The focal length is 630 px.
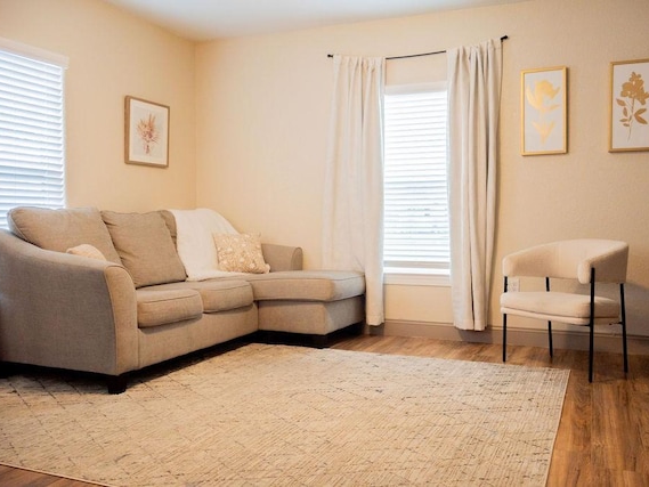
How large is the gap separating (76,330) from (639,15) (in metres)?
4.01

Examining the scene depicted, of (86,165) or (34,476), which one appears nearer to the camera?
(34,476)

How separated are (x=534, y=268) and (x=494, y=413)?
4.89ft

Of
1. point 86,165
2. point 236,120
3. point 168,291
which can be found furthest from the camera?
point 236,120

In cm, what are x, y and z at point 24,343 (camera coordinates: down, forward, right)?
(54, 346, -162)

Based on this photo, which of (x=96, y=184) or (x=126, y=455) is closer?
(x=126, y=455)

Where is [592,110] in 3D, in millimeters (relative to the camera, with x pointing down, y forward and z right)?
(-920, 4347, 1848)

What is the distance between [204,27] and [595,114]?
312cm

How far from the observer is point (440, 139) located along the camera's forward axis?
4858 millimetres

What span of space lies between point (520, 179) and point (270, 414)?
8.69ft

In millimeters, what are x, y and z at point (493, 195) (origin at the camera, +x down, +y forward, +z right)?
(-345, 4548, 1215)

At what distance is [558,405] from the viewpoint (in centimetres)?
304

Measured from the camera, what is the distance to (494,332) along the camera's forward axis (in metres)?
4.68

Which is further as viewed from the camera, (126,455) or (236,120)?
(236,120)

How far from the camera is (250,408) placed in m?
3.00

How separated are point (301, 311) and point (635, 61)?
2821mm

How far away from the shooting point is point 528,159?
4537mm

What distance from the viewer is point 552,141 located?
4.45 meters

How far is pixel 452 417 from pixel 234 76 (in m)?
3.79

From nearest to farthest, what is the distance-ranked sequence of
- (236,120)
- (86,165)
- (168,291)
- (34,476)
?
(34,476)
(168,291)
(86,165)
(236,120)

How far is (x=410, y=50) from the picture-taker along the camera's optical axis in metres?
4.90

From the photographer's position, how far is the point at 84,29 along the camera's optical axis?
445 centimetres

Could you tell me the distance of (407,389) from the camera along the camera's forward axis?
10.9 ft
